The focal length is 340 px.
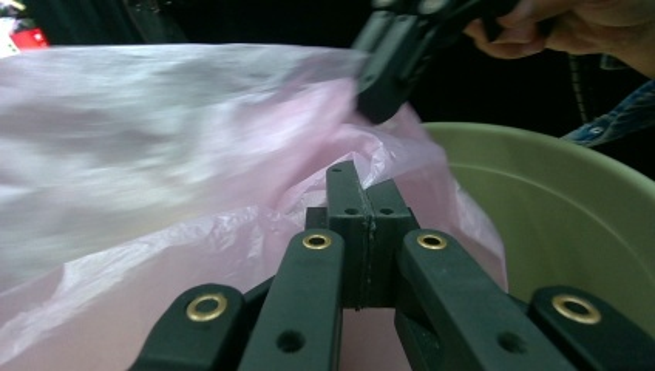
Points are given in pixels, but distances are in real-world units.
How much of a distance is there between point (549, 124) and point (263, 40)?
0.990 metres

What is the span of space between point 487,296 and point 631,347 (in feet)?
0.063

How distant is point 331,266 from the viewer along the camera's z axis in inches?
2.63

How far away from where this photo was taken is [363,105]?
13.0 cm

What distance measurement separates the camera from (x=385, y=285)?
85 millimetres

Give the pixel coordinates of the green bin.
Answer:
(572,232)

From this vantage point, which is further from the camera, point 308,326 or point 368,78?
point 368,78

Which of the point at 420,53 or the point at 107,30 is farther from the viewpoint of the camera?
the point at 107,30

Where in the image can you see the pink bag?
(155,201)

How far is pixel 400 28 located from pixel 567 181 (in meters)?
0.144

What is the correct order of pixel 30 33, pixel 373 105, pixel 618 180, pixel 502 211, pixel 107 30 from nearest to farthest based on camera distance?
pixel 373 105, pixel 618 180, pixel 502 211, pixel 30 33, pixel 107 30

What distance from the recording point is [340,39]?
1.087 metres

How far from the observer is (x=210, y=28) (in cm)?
128.6

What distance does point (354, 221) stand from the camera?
0.084 m

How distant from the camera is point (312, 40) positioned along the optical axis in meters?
1.129

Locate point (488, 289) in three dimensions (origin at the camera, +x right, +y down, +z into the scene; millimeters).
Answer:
(28, 18, 57)

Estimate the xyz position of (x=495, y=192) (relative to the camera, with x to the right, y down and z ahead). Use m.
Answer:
(0.120, 0.005, 0.236)

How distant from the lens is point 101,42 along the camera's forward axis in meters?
2.075

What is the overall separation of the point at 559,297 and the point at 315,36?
1179 mm
